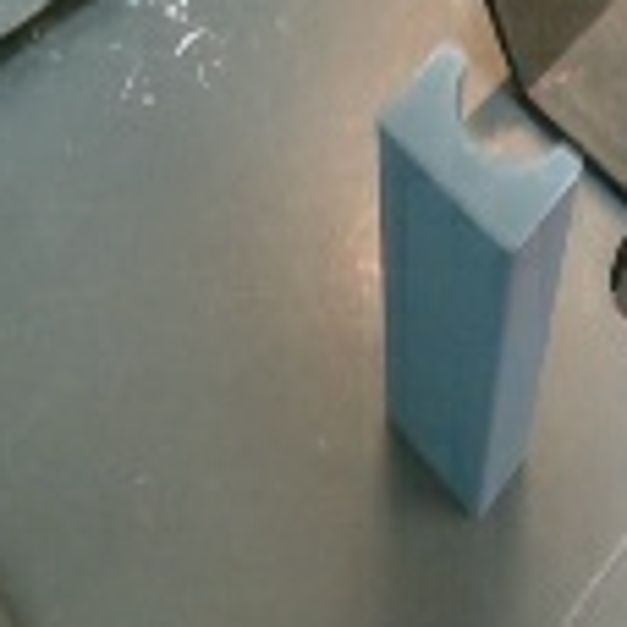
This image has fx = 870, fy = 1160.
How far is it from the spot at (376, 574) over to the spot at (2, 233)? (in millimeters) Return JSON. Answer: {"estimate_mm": 156}
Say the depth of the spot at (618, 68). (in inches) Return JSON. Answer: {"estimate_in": 11.8}
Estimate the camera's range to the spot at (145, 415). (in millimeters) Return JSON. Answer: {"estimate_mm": 270}
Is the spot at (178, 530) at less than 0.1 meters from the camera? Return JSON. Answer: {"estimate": false}
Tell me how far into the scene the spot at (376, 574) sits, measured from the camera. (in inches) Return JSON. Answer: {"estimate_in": 9.6}
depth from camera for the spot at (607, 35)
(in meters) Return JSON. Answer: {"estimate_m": 0.307}
